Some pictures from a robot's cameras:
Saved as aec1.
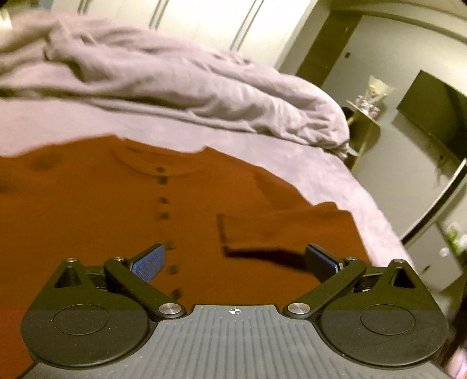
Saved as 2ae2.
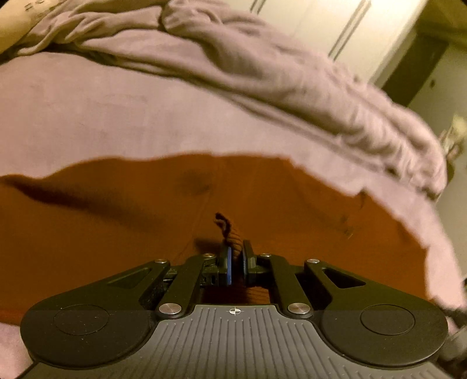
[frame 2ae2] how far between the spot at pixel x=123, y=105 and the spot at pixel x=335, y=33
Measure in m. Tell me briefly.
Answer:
Looks like 2.04 m.
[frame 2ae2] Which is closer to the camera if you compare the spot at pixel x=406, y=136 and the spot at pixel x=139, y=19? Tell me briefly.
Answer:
Looks like the spot at pixel x=139, y=19.
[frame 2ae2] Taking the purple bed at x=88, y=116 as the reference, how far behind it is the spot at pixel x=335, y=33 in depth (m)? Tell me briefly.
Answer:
Close to 1.18 m.
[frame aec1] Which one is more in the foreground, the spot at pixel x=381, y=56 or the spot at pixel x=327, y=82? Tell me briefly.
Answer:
The spot at pixel x=381, y=56, by the look of it.
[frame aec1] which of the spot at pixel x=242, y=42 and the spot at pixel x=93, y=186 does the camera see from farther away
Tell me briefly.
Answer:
The spot at pixel x=242, y=42.
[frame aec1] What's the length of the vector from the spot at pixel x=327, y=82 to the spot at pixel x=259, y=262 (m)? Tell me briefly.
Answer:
Roughly 3.31 m.
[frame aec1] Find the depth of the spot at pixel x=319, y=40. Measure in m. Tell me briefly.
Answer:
Roughly 2.97 m.
